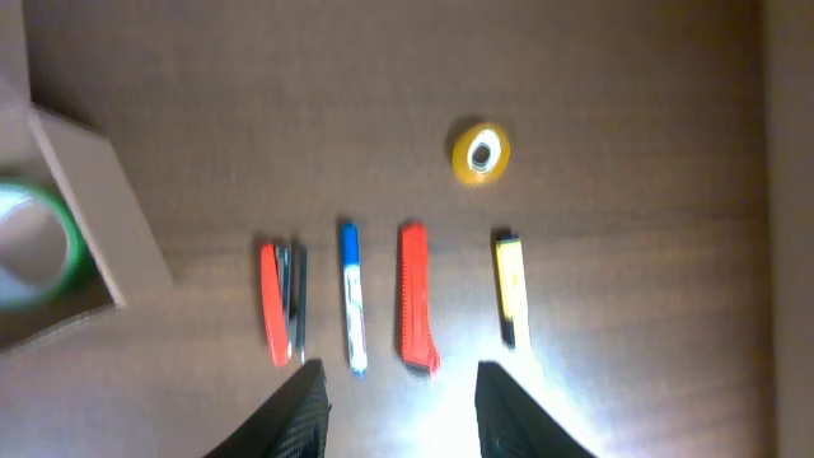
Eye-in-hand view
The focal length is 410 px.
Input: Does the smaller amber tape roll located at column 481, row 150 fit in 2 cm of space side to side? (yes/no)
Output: No.
